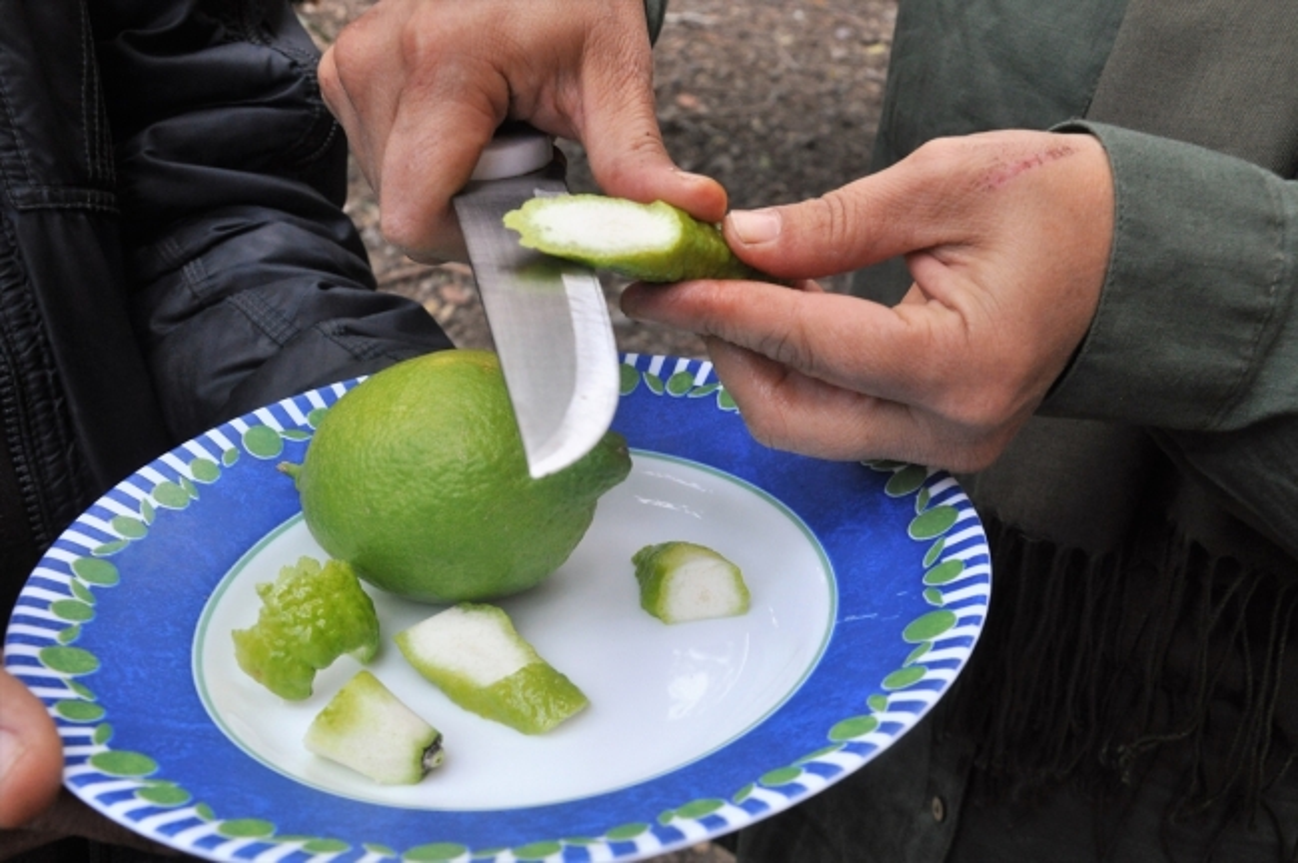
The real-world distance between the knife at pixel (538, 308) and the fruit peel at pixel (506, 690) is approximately 11.4 cm.
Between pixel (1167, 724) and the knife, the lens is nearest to the knife.
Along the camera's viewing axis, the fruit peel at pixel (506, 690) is 55.4 cm out.
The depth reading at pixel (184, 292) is 73.3 cm.
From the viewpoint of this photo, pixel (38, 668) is 53.9 cm away.
